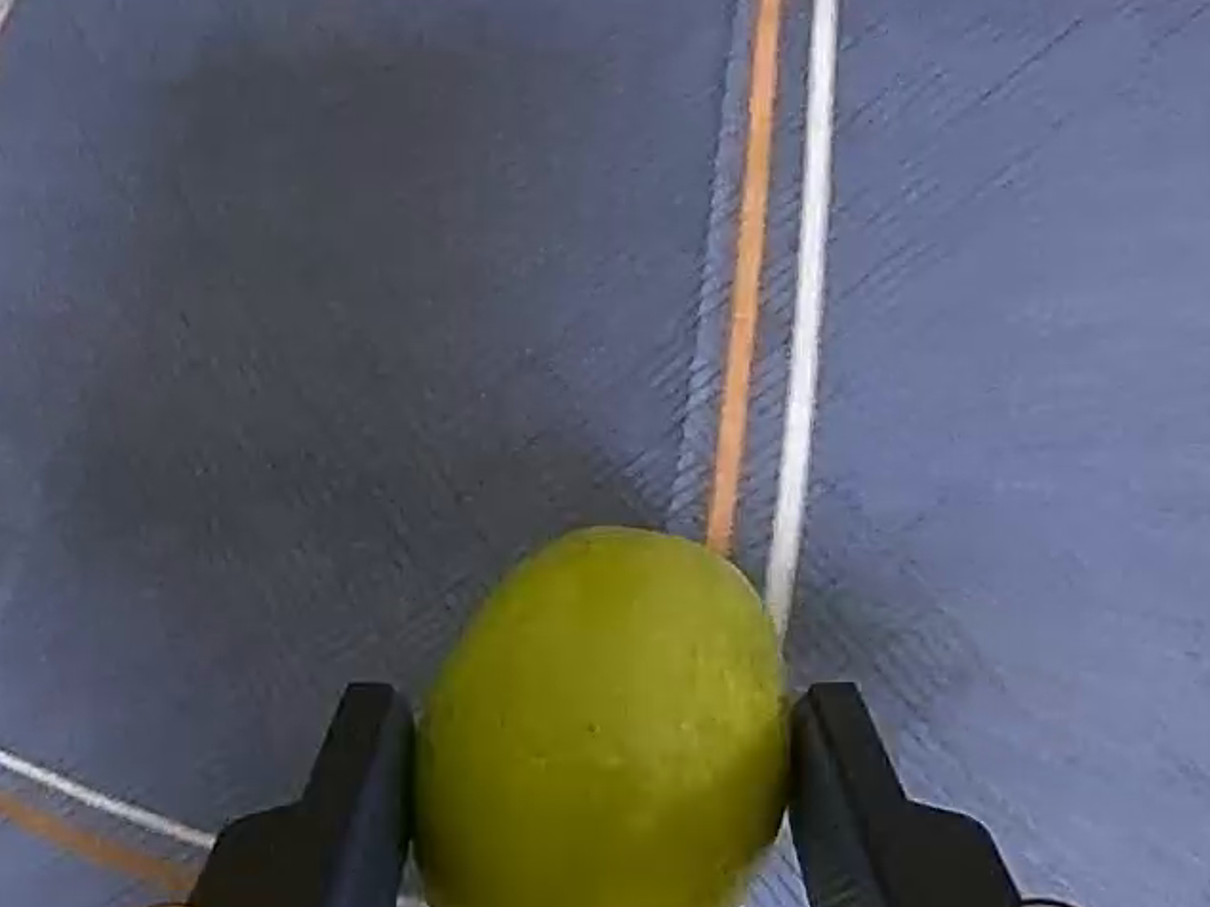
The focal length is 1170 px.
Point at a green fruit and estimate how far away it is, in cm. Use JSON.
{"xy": [599, 744], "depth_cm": 10.3}
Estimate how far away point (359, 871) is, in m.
0.087
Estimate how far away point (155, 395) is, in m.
0.197
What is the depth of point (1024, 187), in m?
0.166
